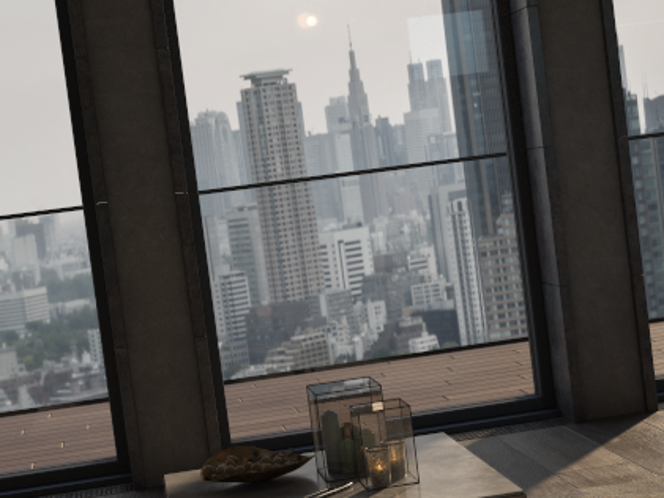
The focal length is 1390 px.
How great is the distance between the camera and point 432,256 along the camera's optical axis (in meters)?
6.23

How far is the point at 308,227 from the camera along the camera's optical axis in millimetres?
6139

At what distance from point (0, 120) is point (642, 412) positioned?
3.05 meters

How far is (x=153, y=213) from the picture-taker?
5.77 m

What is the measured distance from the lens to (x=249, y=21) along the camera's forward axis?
607 cm

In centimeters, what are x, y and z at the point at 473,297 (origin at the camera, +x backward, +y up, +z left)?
(-626, -22, -64)

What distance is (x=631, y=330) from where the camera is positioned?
6097 mm

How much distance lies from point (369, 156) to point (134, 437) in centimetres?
160

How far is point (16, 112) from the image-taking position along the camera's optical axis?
5.93 metres

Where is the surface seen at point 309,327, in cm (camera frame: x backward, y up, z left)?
(-615, -35, 10)

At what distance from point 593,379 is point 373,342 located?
3.20 ft

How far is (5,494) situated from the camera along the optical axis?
5.87m

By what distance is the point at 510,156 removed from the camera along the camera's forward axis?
626 cm

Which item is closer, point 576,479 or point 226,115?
point 576,479

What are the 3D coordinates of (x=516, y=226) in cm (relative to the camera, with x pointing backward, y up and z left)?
(-628, 10, -83)

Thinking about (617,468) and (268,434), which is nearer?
(617,468)

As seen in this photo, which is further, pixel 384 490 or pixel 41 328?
pixel 41 328

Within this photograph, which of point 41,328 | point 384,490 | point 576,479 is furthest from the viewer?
point 41,328

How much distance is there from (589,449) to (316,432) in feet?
5.72

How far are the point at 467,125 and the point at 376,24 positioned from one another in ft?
1.99

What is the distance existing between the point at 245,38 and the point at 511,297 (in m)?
1.66

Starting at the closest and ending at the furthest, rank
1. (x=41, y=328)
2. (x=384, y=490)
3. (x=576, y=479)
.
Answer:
(x=384, y=490) → (x=576, y=479) → (x=41, y=328)

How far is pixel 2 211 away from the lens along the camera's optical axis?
19.5 ft
